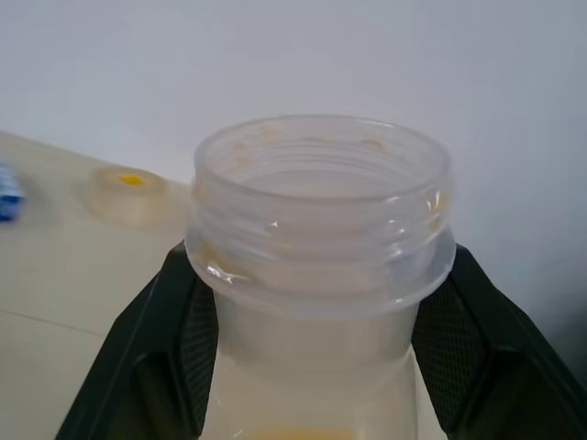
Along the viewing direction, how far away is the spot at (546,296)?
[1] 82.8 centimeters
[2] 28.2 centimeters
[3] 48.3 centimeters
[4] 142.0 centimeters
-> [1]
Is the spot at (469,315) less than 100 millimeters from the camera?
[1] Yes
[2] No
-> [1]
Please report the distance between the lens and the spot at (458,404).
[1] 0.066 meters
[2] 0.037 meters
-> [1]
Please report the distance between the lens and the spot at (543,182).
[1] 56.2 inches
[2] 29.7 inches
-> [2]
